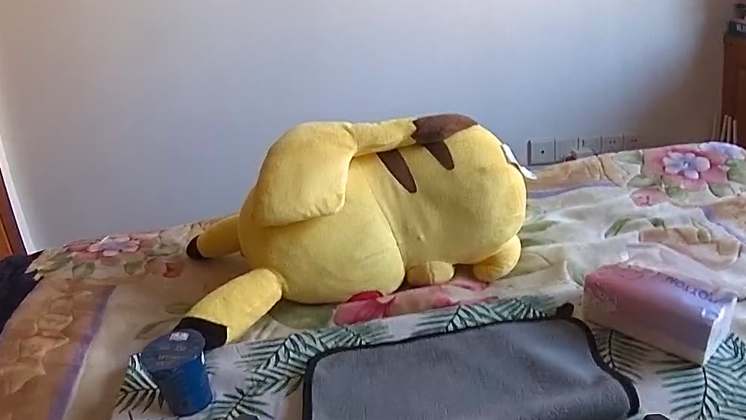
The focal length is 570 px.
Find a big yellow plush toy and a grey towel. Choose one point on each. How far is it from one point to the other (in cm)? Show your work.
Big yellow plush toy: pixel (349, 209), depth ≈ 68.7 cm
Grey towel: pixel (472, 392), depth ≈ 51.5 cm
Difference in the image plane ≈ 24.1 cm
Depth difference = 68.7 - 51.5 = 17.2 cm
Total distance = √(difference in the image plane² + depth difference²) = √(24.1² + 17.2²) = 29.6 cm
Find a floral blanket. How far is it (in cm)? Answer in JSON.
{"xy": [60, 392], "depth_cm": 53.5}
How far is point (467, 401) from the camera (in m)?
0.51
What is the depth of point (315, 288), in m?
0.69
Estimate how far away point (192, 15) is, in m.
1.40
